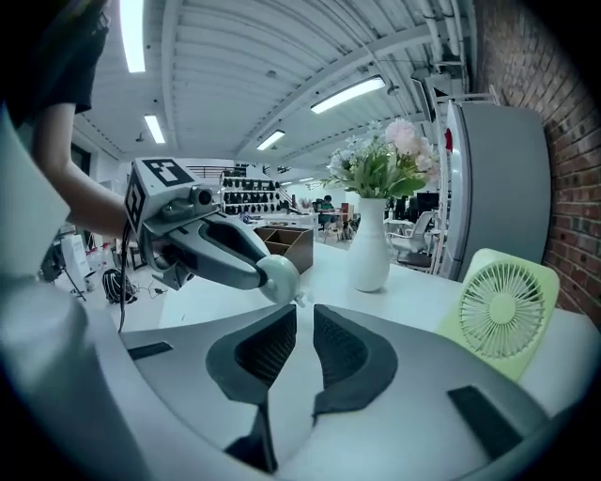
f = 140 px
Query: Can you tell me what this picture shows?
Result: A fisheye view from a gripper over a white table with a vase of flowers, a green fan and a brown open box, while a second gripper reaches in from the left.
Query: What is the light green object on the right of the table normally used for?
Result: Blowing air to cool people
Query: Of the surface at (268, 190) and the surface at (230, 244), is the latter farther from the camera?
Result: No.
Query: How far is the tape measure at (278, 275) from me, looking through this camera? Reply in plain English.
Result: The depth is 0.13 m.
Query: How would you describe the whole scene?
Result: Two grippers are at work over a white table that holds a white vase of flowers, a light green fan and a brown compartmented box. Behind the table is a large workspace with desks, chairs and shelves under a white ceiling with long lights. A brick wall and a tall grey cabinet stand on the right.
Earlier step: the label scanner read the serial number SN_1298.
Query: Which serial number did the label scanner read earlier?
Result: SN_1298
